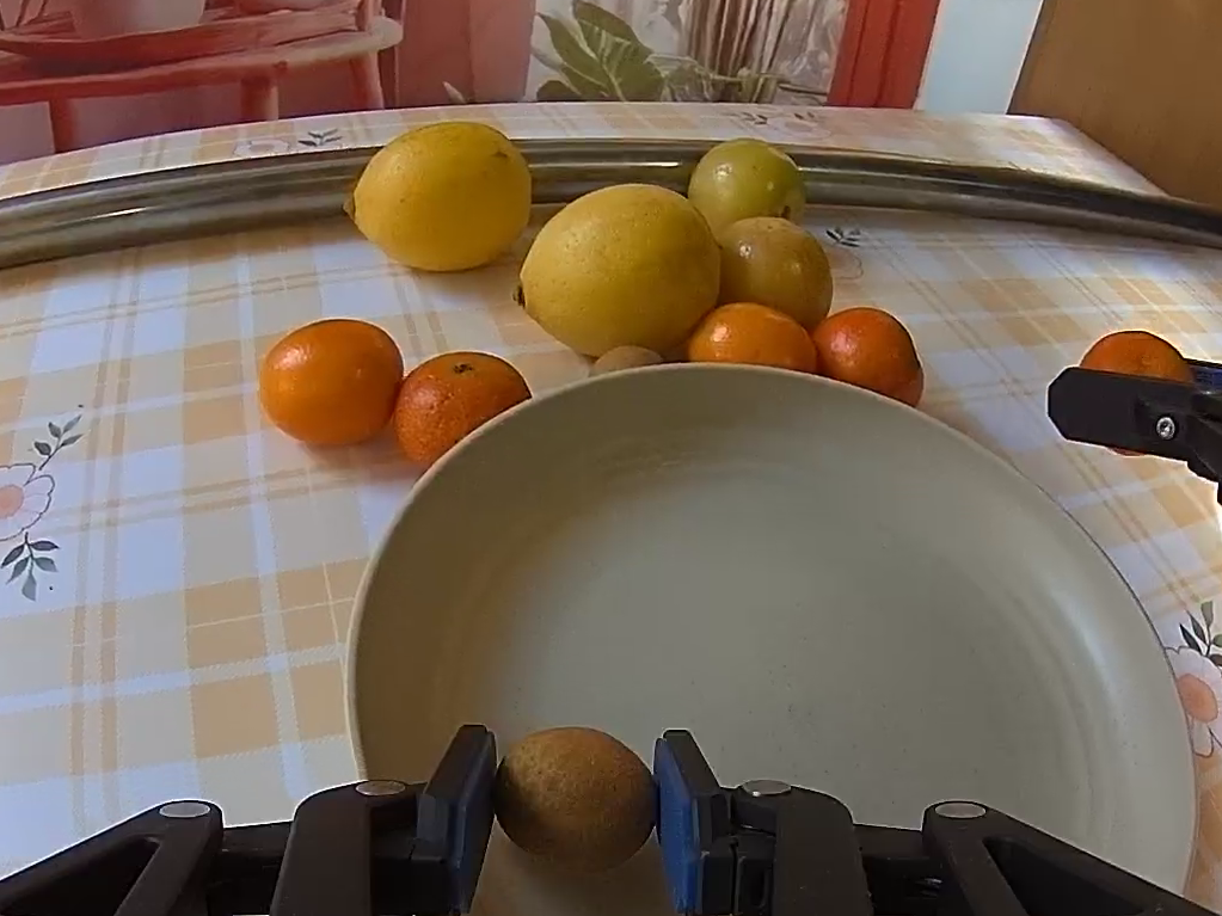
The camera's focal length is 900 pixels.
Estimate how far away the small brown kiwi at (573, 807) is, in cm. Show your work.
True span: about 2.3 cm
Endpoints: (573, 727), (573, 868)
Span in the image = 868 - 727 = 141 px
Distance from the camera = focal length * true span / span in the image = 900 * 2.3 / 141 = 14.7 cm
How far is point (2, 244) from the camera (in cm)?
28.8
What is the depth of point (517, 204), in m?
0.29
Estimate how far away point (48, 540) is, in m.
0.22
